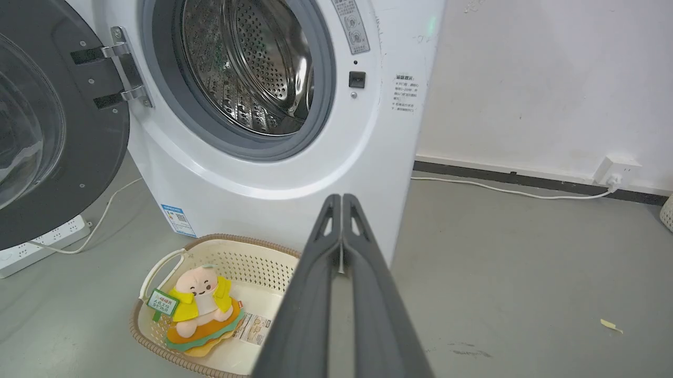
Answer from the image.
Compute the depth of the socket at pixel (615, 169) in camera coordinates. In inches, please. Leave out the unit.
Answer:
30.1
I'd like the distance from the camera to pixel (81, 218). In inches, please. Leave out the unit.
Answer:
31.0
How big is the depth gap between pixel (78, 258) and pixel (472, 357) (inches)? Leave out the unit.
Answer:
8.1
Pixel (314, 114) and pixel (438, 198): which of them is farther from the lens?
Answer:
pixel (438, 198)
I'm trying to figure out if pixel (324, 134) or pixel (233, 242) is closer to the camera. Which?
Answer:
pixel (324, 134)
How far does the socket at pixel (615, 169) sit from pixel (472, 357) (inches)? Leave out the unit.
Answer:
30.4
